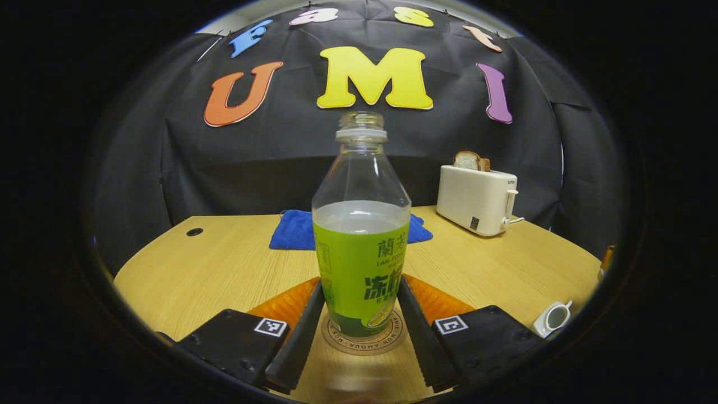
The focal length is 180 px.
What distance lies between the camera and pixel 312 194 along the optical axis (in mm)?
470

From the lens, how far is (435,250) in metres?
0.290

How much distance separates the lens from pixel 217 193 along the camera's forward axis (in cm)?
43.4

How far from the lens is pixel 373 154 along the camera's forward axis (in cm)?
9.5

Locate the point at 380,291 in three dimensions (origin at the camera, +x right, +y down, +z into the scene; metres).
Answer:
(0.013, 0.060, 0.095)

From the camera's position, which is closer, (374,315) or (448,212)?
(374,315)

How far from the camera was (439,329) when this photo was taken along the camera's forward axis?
58mm

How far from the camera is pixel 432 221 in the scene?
16.48 inches

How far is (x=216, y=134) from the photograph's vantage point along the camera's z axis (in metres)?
0.377

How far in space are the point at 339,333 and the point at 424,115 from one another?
56.4cm

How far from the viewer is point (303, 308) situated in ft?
0.296

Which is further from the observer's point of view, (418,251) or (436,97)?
(436,97)

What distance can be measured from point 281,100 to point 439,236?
1.898 ft

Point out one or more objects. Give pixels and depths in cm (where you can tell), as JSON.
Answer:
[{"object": "bottle", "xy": [360, 252], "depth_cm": 8.5}, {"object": "coaster", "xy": [363, 343]}]

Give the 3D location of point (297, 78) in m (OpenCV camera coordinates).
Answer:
(-0.186, -0.435, 0.383)

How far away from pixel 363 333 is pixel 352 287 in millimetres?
69

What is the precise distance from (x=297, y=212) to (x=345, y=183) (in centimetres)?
39.5

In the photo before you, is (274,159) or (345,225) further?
(274,159)
